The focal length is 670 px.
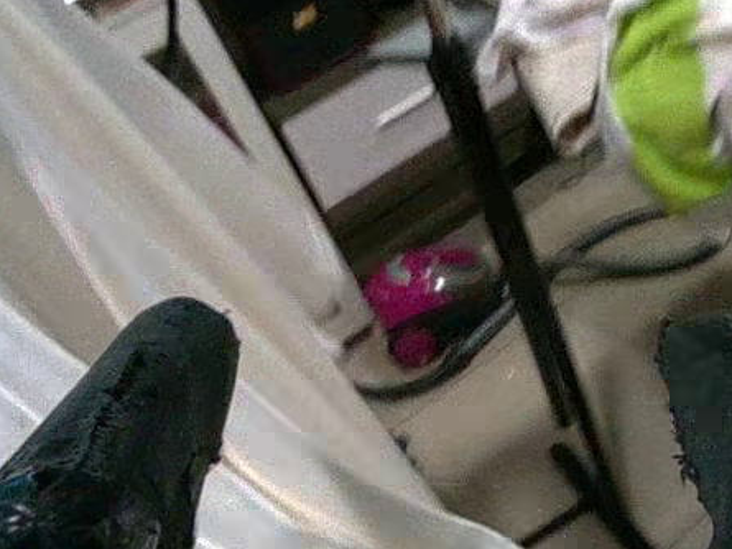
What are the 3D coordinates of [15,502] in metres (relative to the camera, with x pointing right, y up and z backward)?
(-0.032, -0.021, -0.061)

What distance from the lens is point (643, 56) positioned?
0.433 m

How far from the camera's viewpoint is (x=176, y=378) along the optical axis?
0.080 meters

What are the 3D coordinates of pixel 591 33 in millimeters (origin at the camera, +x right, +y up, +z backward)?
(172, 184, -501)

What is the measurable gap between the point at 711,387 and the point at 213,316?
70mm

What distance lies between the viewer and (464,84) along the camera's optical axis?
0.639m

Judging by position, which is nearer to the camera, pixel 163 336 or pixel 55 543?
pixel 55 543

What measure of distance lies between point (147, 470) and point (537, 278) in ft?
2.352

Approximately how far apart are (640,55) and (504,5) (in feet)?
0.605

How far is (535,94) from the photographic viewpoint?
1.739ft

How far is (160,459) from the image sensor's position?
7.3 centimetres

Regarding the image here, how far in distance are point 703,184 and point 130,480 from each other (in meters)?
0.444

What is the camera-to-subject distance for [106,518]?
0.208ft

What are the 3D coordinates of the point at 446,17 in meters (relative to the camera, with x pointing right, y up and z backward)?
(0.077, 0.247, -0.639)

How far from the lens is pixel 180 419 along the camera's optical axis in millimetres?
78

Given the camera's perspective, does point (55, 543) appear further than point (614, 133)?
No

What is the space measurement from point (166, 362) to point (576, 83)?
0.477 meters

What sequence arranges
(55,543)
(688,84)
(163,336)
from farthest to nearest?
(688,84)
(163,336)
(55,543)

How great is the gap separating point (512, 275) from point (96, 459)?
2.281 ft

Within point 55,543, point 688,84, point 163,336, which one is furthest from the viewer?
point 688,84

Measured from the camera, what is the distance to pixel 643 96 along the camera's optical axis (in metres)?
0.424

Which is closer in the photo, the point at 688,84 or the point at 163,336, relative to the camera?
the point at 163,336

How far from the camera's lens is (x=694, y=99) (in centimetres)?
39.9
